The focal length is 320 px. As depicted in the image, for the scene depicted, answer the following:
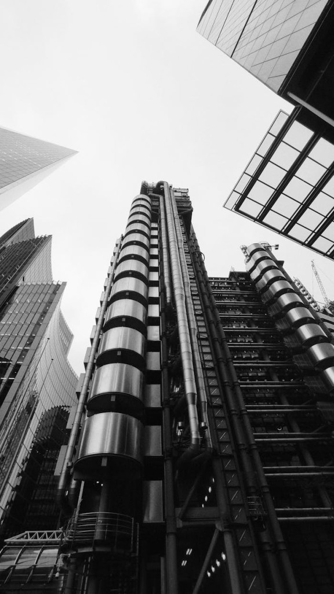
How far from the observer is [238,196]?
2036 centimetres

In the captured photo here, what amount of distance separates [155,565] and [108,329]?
695 inches

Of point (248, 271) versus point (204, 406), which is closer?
point (204, 406)

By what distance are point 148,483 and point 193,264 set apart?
28208 mm

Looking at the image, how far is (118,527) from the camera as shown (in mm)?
17172

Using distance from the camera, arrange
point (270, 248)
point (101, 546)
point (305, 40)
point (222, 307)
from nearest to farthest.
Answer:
point (305, 40) < point (101, 546) < point (222, 307) < point (270, 248)

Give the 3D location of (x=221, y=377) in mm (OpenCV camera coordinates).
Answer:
(4756, 7021, 27453)

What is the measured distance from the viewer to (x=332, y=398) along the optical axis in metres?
28.7

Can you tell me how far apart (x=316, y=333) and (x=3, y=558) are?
3552cm

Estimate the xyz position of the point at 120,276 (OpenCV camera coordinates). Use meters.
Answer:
(-5.26, -2.26, 35.66)

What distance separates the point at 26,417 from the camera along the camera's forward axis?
66562 mm

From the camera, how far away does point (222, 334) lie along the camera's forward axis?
3192 cm

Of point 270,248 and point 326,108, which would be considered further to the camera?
point 270,248

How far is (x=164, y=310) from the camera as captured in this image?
3222 cm

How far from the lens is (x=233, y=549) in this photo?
643 inches

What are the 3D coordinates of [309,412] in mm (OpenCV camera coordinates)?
(12869, 10405, 28594)

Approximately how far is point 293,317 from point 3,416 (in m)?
55.0

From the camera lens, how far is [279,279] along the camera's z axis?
4397 cm

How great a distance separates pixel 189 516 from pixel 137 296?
19947mm

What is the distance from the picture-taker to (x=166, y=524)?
17750 millimetres

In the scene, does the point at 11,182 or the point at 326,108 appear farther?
the point at 11,182

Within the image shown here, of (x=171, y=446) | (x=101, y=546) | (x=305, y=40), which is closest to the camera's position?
(x=305, y=40)

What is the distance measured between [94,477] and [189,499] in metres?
6.25
